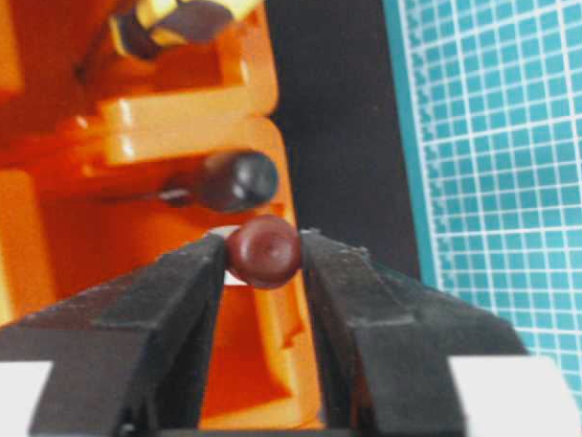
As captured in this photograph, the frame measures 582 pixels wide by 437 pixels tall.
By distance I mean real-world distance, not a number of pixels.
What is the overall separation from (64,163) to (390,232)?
19.9cm

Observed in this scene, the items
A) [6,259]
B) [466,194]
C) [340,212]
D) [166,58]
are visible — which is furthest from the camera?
[340,212]

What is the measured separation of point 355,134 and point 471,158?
7.5 centimetres

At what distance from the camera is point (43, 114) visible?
31.0cm

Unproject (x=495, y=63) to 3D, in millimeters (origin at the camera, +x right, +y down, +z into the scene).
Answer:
(101, -76, 303)

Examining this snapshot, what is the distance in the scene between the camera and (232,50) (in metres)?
0.216

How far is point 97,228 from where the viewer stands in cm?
32.9

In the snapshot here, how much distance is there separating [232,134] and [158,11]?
1.85 inches

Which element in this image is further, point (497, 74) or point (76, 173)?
point (497, 74)

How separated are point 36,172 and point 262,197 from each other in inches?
4.25

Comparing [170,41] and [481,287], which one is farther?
[481,287]

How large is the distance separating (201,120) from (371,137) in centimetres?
17.0

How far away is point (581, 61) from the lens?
0.904 ft

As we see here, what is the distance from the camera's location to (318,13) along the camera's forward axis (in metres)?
0.373

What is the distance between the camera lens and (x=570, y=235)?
289 mm

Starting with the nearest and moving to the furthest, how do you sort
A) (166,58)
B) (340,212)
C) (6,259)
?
(6,259) < (166,58) < (340,212)

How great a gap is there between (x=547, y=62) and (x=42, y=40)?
0.816ft

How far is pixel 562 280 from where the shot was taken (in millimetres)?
295

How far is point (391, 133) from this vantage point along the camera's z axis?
1.148 feet

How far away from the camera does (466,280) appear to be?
0.330m

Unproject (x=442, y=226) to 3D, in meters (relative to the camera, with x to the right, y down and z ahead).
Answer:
(0.083, 0.004, 0.336)

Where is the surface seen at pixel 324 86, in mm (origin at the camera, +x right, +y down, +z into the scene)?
(20, -81, 378)

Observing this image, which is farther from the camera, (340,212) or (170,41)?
(340,212)
